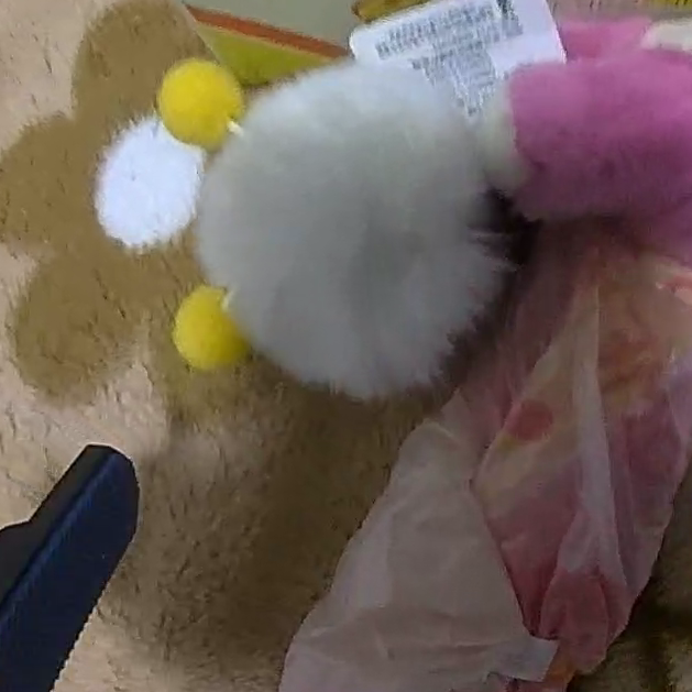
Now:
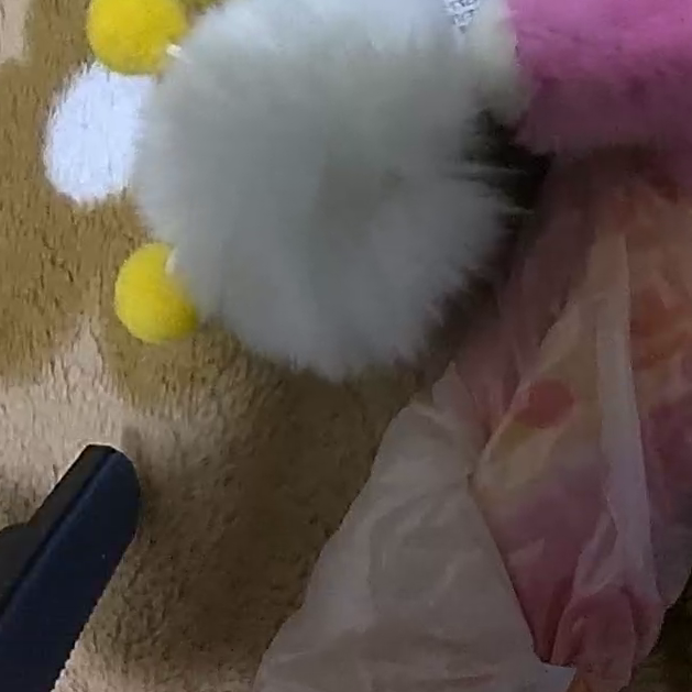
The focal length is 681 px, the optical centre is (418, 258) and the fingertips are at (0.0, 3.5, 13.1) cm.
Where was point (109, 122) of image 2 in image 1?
[156, 176]
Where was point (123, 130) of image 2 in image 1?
[170, 184]
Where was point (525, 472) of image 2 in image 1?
[516, 475]
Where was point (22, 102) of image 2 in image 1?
[73, 153]
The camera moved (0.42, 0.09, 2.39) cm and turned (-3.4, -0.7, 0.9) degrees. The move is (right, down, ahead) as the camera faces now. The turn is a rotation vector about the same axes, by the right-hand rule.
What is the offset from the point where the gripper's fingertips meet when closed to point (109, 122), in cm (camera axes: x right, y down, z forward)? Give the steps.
In image 1: (156, 176)
Lens distortion: too large to triangulate
Depth by eye ≈ 13.8 cm
Right of the camera ≈ -6.9 cm
Down from the camera ≈ -3.0 cm
From the fingertips = (right, down, depth) − fingertips = (-6.9, -3.0, 13.8) − (0.0, 3.5, 13.1) = (-6.9, -6.5, 0.7) cm
If I closed now, would that point be between the fingertips? no
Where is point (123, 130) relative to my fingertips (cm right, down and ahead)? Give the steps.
In image 1: (170, 184)
Lens distortion: too large to triangulate
Depth by eye ≈ 13.7 cm
Right of the camera ≈ -6.4 cm
Down from the camera ≈ -2.8 cm
From the fingertips = (right, down, depth) − fingertips = (-6.4, -2.8, 13.7) − (0.0, 3.5, 13.1) = (-6.4, -6.3, 0.6) cm
If I closed now, would that point be between the fingertips? no
